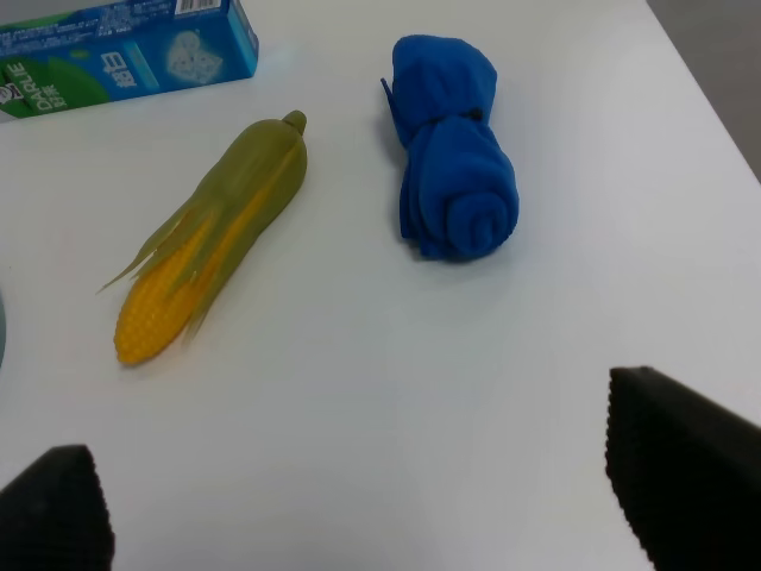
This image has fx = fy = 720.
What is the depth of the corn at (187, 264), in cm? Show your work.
Physical size: about 17.0 cm
Edges: (114, 346), (303, 138)
Size in pixels = sqrt((303 - 114)^2 + (346 - 138)^2) = 281 px
Distance = focal length * physical size / size in pixels = 720 * 17.0 / 281 = 43.6 cm
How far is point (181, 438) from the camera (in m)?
0.376
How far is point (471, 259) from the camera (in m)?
0.425
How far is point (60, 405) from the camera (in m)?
0.398
